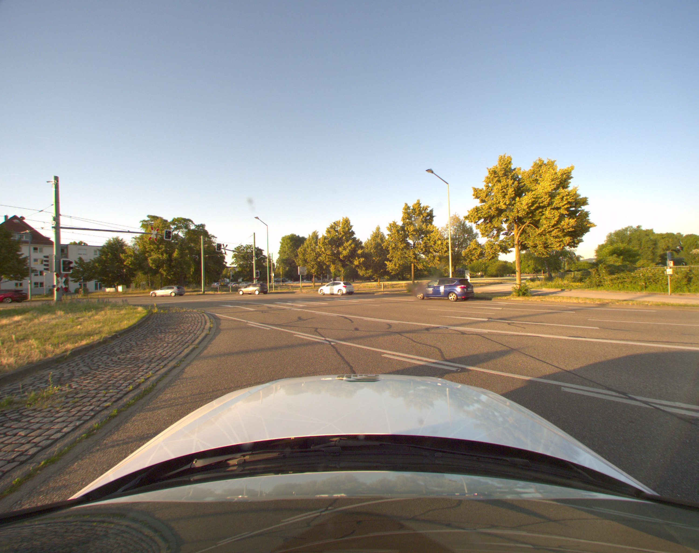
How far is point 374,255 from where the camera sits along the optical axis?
39.5 m

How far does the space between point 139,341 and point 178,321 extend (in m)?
3.41

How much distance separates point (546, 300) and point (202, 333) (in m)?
18.2

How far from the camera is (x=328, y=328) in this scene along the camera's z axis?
8093 mm

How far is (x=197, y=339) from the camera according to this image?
256 inches

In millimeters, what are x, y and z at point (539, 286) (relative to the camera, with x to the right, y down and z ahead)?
(18013, 1134, 25402)

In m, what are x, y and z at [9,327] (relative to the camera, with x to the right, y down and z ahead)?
(-11.13, 1.67, 8.43)

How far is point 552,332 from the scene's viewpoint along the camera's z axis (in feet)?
23.5

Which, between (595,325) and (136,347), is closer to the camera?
(136,347)

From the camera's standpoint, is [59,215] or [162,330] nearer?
[162,330]

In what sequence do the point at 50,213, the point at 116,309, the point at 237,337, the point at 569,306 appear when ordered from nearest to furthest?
the point at 237,337 < the point at 116,309 < the point at 569,306 < the point at 50,213

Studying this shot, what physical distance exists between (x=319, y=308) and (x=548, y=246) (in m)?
15.4

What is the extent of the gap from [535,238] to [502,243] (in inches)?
111

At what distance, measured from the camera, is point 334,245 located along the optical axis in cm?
3237

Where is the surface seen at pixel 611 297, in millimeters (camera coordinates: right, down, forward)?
(16175, 1425, 16443)

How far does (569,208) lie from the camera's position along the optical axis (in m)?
18.5

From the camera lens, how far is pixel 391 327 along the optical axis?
8.29m

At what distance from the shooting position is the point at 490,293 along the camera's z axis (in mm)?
22159

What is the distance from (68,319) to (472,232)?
33.9m

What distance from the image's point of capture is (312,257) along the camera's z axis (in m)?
43.9

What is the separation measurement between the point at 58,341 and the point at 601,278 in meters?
35.0

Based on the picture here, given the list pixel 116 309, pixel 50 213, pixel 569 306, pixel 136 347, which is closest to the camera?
pixel 136 347
